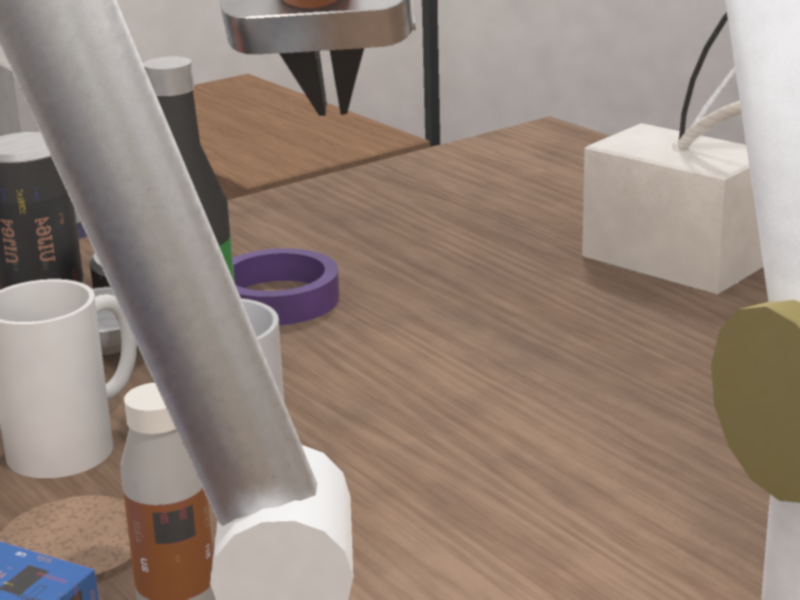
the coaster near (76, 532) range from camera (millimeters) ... 829
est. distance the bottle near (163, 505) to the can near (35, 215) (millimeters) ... 452
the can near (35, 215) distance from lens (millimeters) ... 1110
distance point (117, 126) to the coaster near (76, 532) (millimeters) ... 376
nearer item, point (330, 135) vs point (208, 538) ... point (208, 538)
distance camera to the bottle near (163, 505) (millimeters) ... 722
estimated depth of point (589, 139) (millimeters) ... 1482
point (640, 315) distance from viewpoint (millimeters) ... 1085
